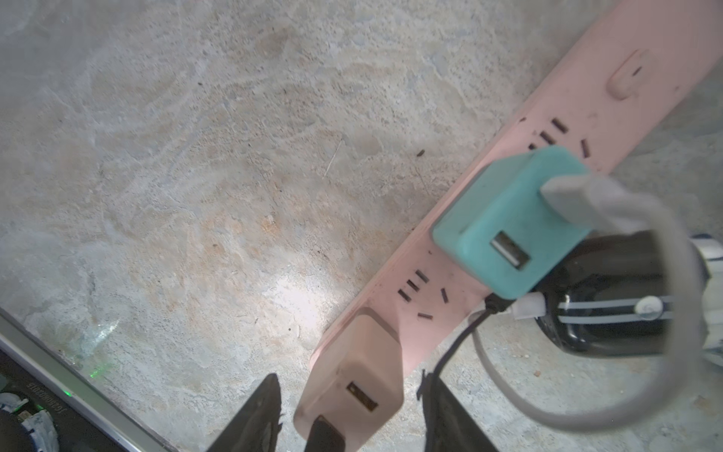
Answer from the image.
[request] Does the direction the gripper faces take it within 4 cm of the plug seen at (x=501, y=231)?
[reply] Nope
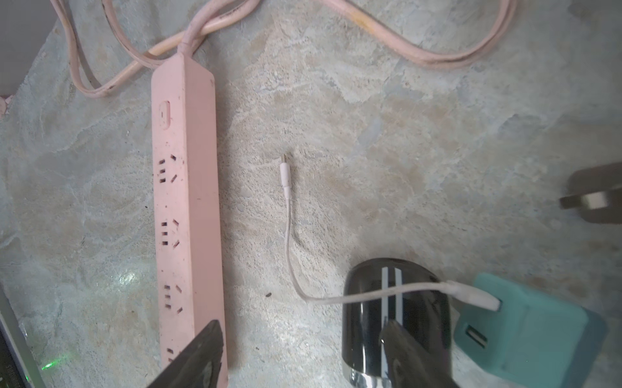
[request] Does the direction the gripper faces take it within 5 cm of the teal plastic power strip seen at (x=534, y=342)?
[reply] Nope
